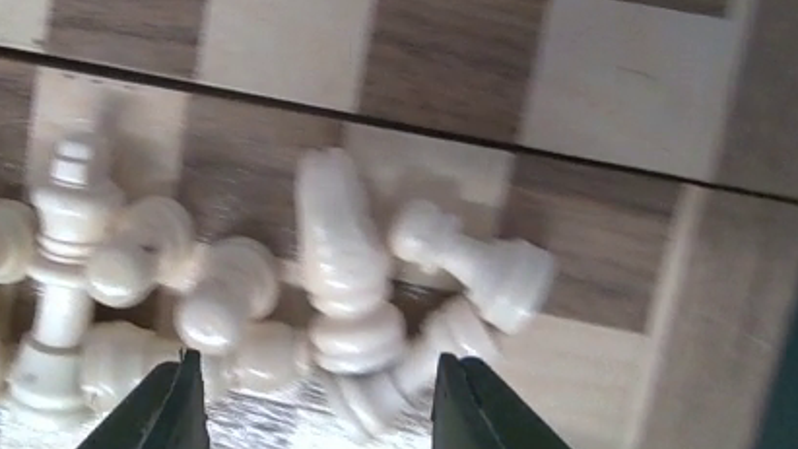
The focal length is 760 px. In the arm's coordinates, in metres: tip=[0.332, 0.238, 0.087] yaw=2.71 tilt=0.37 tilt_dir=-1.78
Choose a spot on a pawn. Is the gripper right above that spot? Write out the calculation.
Pawn: at (505, 276)
Spot straight below the gripper: (336, 308)
Error right in the picture ≈ 0.028 m
Error up in the picture ≈ 0.006 m
Picture right, in the arm's axes = (cos(yaw), sin(yaw)) = (cos(2.71), sin(2.71)) = (-0.908, 0.418)
Picture up, in the arm's axes = (-sin(yaw), cos(yaw)) = (-0.418, -0.908)
Move = error right * picture right + error up * picture up = 0.028 * (-0.908, 0.418) + 0.006 * (-0.418, -0.908) = (-0.028, 0.006) m
Goal = tip + move = (0.332, 0.238) + (-0.028, 0.006) = (0.304, 0.244) m
Distance to move = sqrt((-0.028)^2 + 0.006^2) = 0.029 m
Lined up (within 0.02 m)? 0.029 >= 0.02, so no
